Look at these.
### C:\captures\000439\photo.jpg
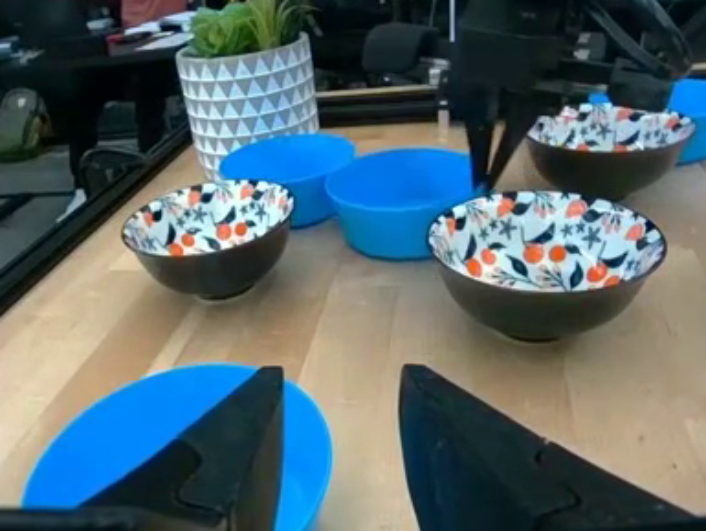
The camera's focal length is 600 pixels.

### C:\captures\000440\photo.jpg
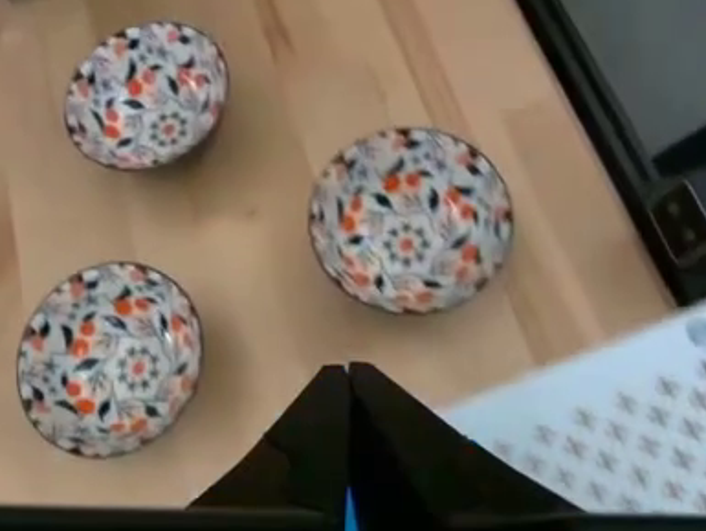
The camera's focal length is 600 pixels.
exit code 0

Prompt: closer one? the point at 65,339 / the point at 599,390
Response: The point at 599,390

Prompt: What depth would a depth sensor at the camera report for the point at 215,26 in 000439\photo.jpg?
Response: ~55.3 centimetres

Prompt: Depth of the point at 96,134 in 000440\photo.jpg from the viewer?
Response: ~42.6 centimetres

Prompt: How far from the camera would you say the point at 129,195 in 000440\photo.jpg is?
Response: ~45.1 centimetres

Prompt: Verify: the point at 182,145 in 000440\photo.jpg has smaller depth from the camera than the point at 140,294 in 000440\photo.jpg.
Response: No

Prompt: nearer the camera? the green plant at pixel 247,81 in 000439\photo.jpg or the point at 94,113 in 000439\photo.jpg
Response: The green plant at pixel 247,81 in 000439\photo.jpg

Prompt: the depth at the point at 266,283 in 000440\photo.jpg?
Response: ~42.2 centimetres

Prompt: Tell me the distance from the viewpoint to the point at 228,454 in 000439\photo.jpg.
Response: ~6.9 centimetres

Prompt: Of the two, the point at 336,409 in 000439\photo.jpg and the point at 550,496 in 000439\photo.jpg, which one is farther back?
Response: The point at 336,409 in 000439\photo.jpg

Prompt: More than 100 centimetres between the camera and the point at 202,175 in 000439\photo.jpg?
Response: No

